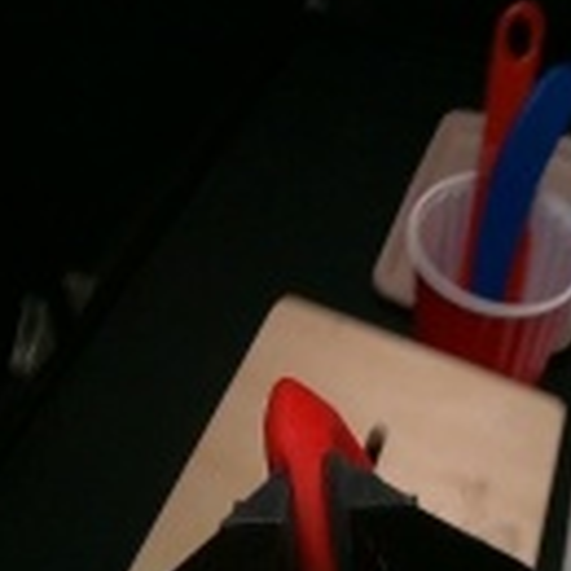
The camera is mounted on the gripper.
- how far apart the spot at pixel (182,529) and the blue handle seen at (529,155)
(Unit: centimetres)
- 27.1 cm
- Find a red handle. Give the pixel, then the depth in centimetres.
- (502,85), 44.2 cm
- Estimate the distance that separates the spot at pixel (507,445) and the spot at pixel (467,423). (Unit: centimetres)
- 2.1 cm
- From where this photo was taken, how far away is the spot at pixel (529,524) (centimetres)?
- 29.8 cm
